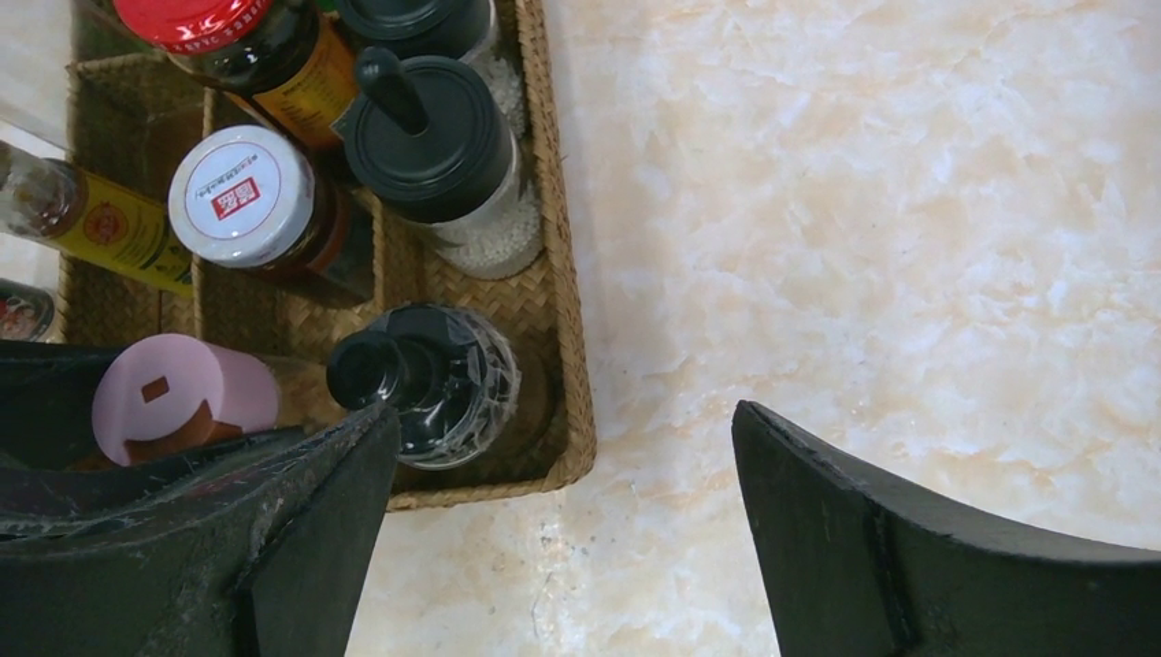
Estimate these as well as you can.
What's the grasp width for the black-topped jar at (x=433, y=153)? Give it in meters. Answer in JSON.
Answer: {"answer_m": 0.057}
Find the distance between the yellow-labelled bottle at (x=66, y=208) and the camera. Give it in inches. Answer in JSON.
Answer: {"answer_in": 9.6}
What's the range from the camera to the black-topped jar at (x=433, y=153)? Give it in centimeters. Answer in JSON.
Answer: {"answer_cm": 22.3}
